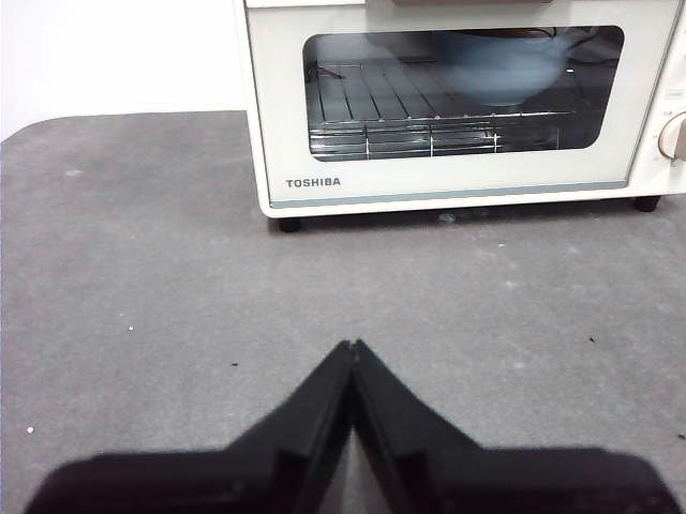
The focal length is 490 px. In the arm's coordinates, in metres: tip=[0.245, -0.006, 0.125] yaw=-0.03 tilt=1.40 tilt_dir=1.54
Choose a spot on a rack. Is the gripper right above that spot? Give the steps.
Rack: pixel (429, 129)
Where the gripper would land: below the image
Error right in the image ≈ 0.055 m
Error up in the image ≈ 0.259 m
Image right, in the arm's axes = (cos(yaw), sin(yaw)) = (cos(-0.03), sin(-0.03)) = (1.000, -0.030)
Image up, in the arm's axes = (-sin(yaw), cos(yaw)) = (0.030, 1.000)
Move = error right * image right + error up * image up = 0.055 * (1.000, -0.030) + 0.259 * (0.030, 1.000) = (0.063, 0.257) m
New position = tip + move = (0.245, -0.006) + (0.063, 0.257) = (0.308, 0.251) m
Distance to move = sqrt(0.063^2 + 0.257^2) = 0.265 m
Lined up (within 0.02 m)? 0.265 >= 0.02, so no
